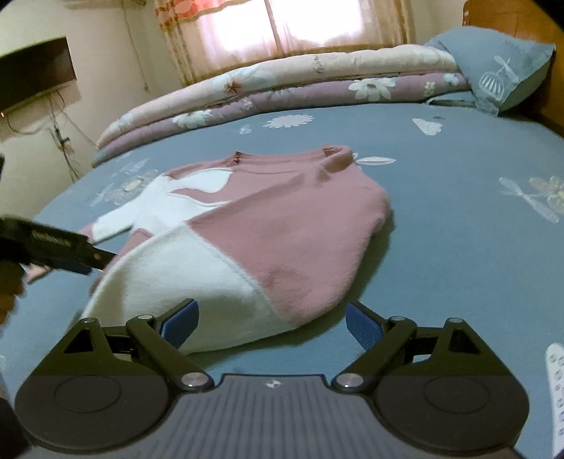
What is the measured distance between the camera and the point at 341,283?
19.6cm

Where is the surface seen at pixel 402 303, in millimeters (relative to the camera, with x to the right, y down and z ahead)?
(105, 49, 196)

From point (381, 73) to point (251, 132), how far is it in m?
0.52

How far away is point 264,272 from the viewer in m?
0.19

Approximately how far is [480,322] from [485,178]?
276 mm

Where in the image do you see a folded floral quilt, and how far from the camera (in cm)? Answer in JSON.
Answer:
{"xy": [282, 92], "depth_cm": 84.2}

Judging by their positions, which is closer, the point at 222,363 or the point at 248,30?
the point at 222,363

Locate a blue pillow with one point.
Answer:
(508, 71)

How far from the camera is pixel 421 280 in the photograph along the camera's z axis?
0.21m

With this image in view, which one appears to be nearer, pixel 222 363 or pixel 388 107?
pixel 222 363

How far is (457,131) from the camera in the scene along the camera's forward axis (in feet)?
1.52

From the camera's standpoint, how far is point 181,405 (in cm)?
4.7

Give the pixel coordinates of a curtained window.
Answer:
(282, 25)

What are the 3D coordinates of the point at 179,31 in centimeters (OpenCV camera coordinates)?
(-93.6, -207.4, 182.6)

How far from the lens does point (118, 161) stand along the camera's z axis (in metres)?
0.96

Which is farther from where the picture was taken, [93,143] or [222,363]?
[93,143]

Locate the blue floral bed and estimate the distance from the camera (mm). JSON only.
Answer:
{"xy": [458, 247], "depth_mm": 224}

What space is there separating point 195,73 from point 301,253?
2.71 metres

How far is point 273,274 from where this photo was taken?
18.8 cm

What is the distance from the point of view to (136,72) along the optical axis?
1944 millimetres

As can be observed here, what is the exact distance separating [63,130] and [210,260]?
80.76 inches
